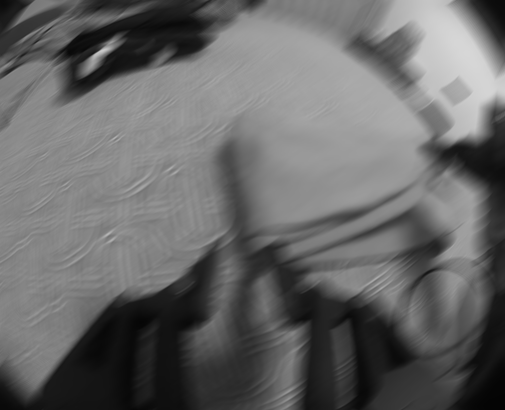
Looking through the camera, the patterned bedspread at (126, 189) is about 0.150 meters away.
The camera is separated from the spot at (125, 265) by 0.121 meters.
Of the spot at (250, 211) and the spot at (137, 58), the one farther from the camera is the spot at (137, 58).
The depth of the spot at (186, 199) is 0.159 meters.
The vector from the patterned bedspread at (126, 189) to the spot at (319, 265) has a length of 0.181 meters.
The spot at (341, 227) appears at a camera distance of 0.138 meters.
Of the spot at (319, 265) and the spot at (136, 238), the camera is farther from the spot at (319, 265).
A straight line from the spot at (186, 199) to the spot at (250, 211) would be 0.058 meters long.
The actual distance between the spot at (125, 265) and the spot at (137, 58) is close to 0.315 meters.
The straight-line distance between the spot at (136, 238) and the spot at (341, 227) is 0.160 meters.
